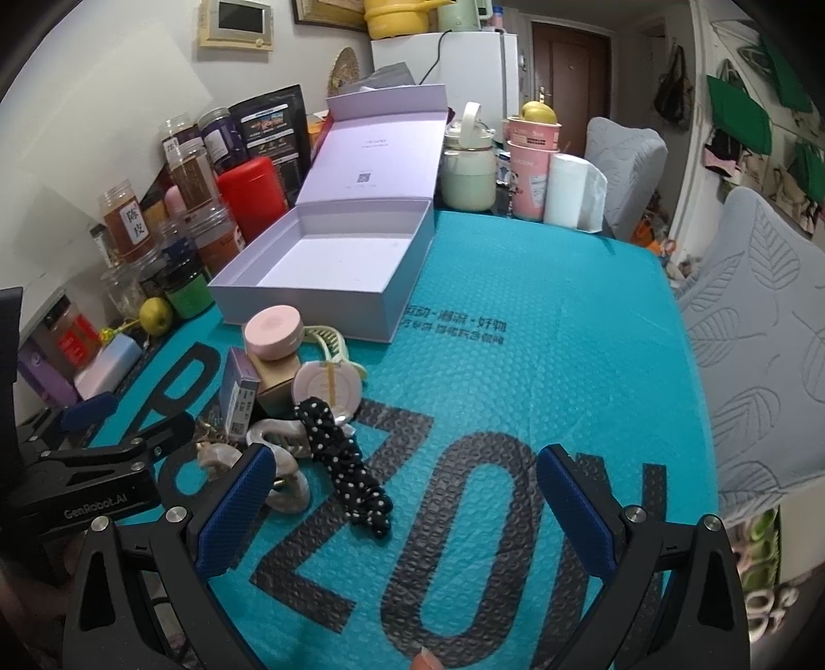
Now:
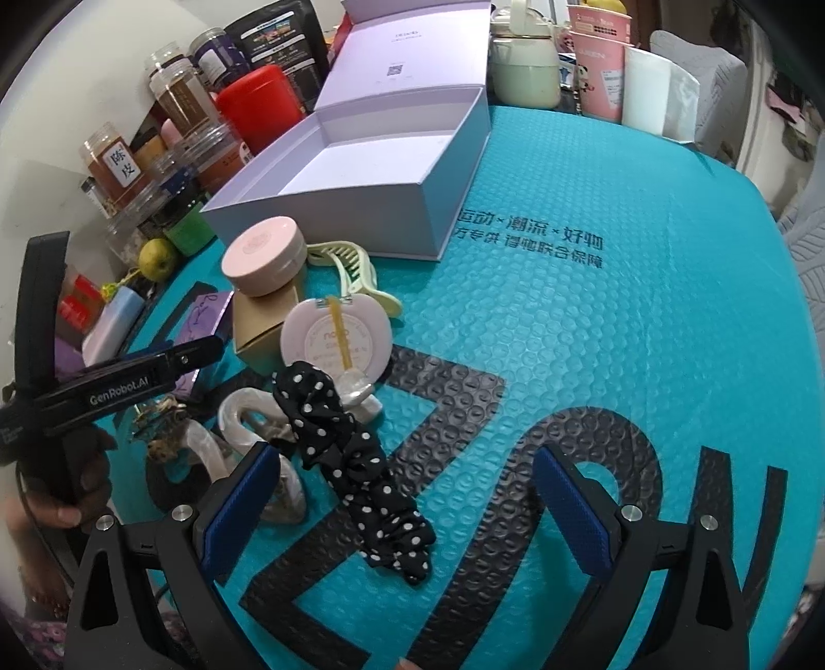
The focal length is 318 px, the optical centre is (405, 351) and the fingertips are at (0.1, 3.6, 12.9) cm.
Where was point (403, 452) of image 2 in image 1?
[370, 462]
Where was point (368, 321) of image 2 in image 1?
[348, 380]
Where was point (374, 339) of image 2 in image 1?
[350, 392]
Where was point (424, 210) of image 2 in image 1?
[382, 310]
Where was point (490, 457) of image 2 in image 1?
[425, 463]
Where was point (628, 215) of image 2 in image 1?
[528, 302]
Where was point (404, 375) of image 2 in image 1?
[368, 416]
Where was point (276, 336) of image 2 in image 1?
[286, 387]
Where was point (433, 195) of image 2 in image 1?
[389, 299]
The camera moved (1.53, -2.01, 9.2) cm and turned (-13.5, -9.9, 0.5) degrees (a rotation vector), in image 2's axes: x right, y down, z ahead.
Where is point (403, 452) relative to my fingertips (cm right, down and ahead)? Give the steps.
Same point in image 1: (370, 462)
Lens distortion: small
With the camera's turn undone = (370, 462) rotated by (13.5, 9.9, -0.5) degrees = (426, 383)
Parallax in y = 383 - 452 = -69 px
Pixels from centre = 383 - 351 = 32 px
Depth = (focal length · move down - pixels from centre · move ahead) / parallax = (318 · (-2.01) - 32 · 9.2) / (-69) = (-639.18 - 294.4) / (-69) = -933.58 / (-69) = 13.5 cm
Right of the camera = (x - centre x) · depth / focal length = (403 - 405) · 13.5 / 318 = -0.1 cm
Down from the camera = (y - centre y) · depth / focal length = (452 - 351) · 13.5 / 318 = 4.3 cm
Offset = (right, down, depth) - fingertips = (-0.1, 4.3, 13.5) - (0.1, 3.6, 12.9) = (-0.2, 0.7, 0.6) cm
Between the fingers? yes
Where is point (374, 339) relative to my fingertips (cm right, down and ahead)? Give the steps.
Same point in image 1: (350, 392)
Lens distortion: small
With the camera's turn undone = (350, 392) rotated by (13.5, 9.9, -0.5) degrees = (406, 317)
Parallax in x = 406 - 374 = 32 px
Pixels from centre = 406 - 405 = 1 px
Depth = (focal length · move right - pixels from centre · move ahead) / parallax = (318 · 1.53 - 1 · 9.2) / 32 = (486.54 - 9.2) / 32 = 477.34 / 32 = 14.9 cm
Right of the camera = (x - centre x) · depth / focal length = (374 - 405) · 14.9 / 318 = -1.5 cm
Down from the camera = (y - centre y) · depth / focal length = (339 - 351) · 14.9 / 318 = -0.6 cm
Offset = (right, down, depth) - fingertips = (-1.5, -0.6, 14.9) - (0.1, 3.6, 12.9) = (-1.6, -4.2, 2.0) cm
Between the fingers? no
